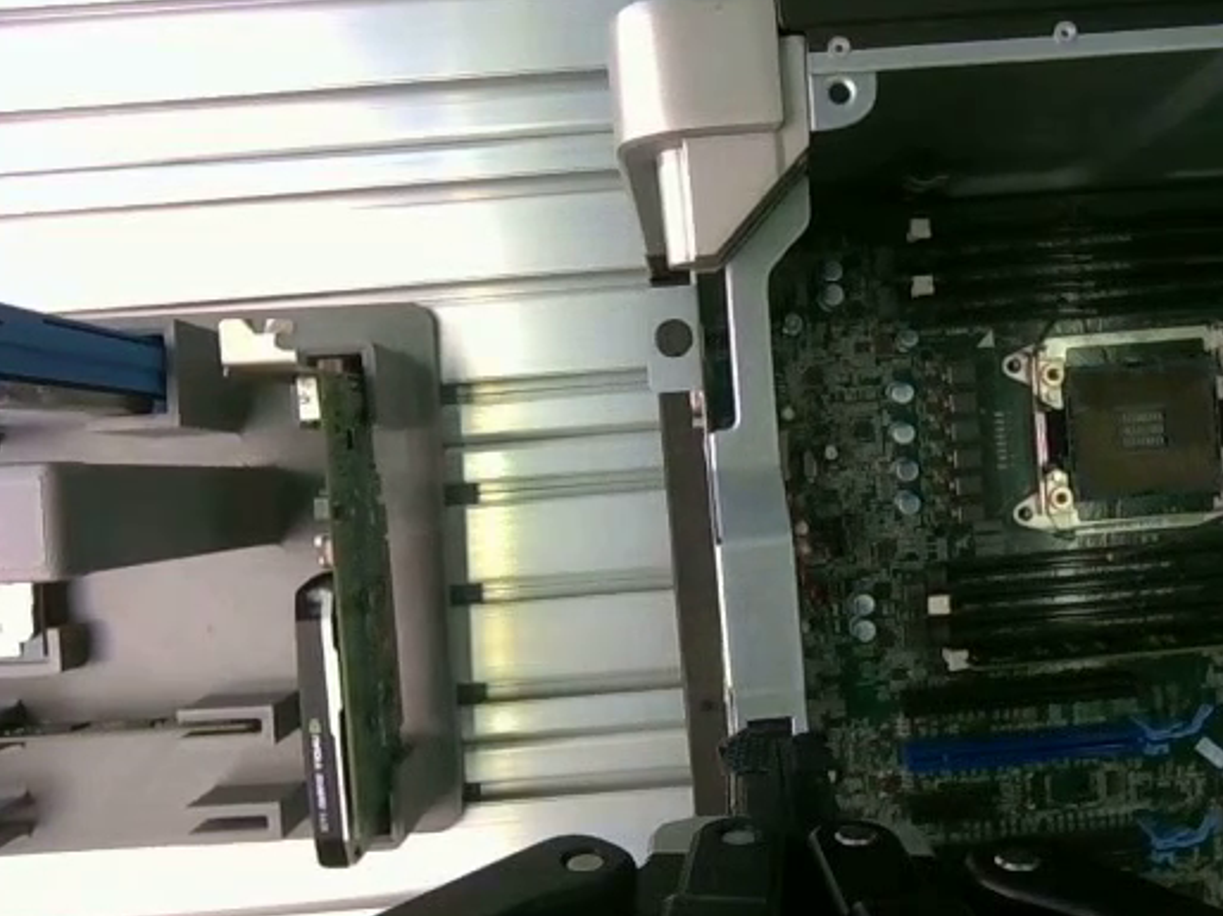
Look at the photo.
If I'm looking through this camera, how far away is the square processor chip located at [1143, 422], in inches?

about 13.9in

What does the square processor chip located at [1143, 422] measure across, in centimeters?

about 5.8cm

